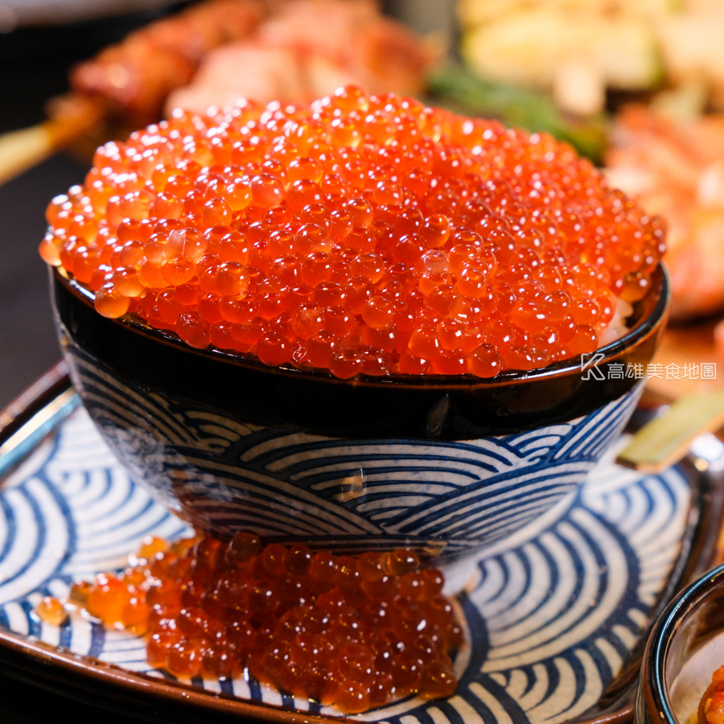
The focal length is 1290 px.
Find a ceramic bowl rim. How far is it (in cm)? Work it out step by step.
Location: (405, 383)
Endpoints: (52, 272), (660, 325)
Size in the image = √((660 - 52)² + (325 - 272)²) = 610 px
Physical size ≈ 11.0 cm
Depth = focal length × physical size / size in the image = 1290 × 11.0 / 610 = 23.3 cm
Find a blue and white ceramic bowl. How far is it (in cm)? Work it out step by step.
Location: (347, 437)
Endpoints: (87, 408), (603, 451)
Size in the image = √((603 - 87)² + (451 - 408)²) = 518 px
Physical size ≈ 9.7 cm
Depth = focal length × physical size / size in the image = 1290 × 9.7 / 518 = 24.2 cm
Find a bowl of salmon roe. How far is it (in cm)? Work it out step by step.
Location: (354, 318)
Endpoints: (55, 294), (653, 343)
Size in the image = √((653 - 55)² + (343 - 294)²) = 600 px
Physical size ≈ 11.2 cm
Depth = focal length × physical size / size in the image = 1290 × 11.2 / 600 = 24.1 cm
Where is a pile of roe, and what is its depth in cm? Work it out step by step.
Location: (359, 236)
Endpoints: (50, 217), (658, 261)
Size in the image = √((658 - 50)² + (261 - 217)²) = 610 px
Physical size ≈ 11.4 cm
Depth = focal length × physical size / size in the image = 1290 × 11.4 / 610 = 24.1 cm
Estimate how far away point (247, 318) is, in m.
0.228
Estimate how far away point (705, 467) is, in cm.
32.6
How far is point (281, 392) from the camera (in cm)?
22.9
